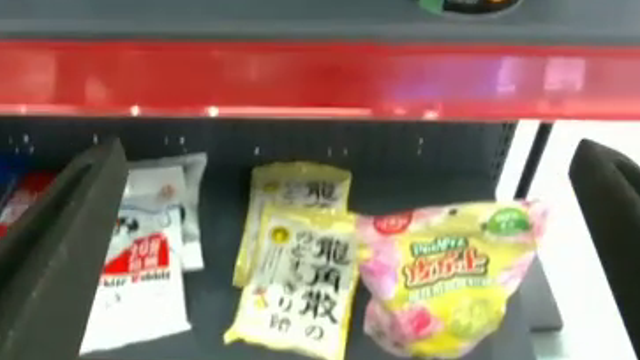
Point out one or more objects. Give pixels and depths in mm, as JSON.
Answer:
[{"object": "white packet", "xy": [145, 277], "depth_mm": 667}, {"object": "yellow packet", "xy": [302, 277], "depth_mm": 683}, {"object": "green-and-pink bag", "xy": [455, 277], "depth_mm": 577}]

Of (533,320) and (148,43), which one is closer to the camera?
(148,43)

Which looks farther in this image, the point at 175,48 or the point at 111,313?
the point at 111,313

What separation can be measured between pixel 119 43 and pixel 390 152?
0.539m

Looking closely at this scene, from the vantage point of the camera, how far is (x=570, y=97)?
1.044ft

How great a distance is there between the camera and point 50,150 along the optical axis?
2.624ft

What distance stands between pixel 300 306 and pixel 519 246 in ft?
0.815

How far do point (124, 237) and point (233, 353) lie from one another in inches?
7.52

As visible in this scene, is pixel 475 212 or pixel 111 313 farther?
pixel 111 313

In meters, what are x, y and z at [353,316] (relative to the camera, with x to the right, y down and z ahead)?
(0.038, 0.158, 0.672)

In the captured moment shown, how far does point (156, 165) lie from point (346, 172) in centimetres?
25.9

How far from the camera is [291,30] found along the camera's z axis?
1.002 feet

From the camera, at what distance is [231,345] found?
0.648m

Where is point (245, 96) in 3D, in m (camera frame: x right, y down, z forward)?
(-0.041, -0.045, 0.314)

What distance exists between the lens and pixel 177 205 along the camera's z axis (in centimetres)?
71.4

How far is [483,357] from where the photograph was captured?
659mm

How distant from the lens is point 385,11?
1.045 feet

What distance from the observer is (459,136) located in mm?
790
